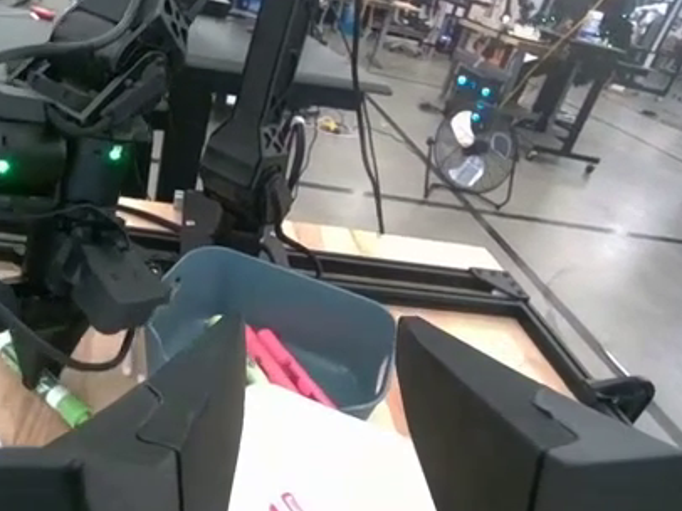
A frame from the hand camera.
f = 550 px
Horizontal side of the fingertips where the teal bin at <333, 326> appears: right
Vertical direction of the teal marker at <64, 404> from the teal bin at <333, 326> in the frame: down
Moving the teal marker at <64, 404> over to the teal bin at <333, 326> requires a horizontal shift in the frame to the right.
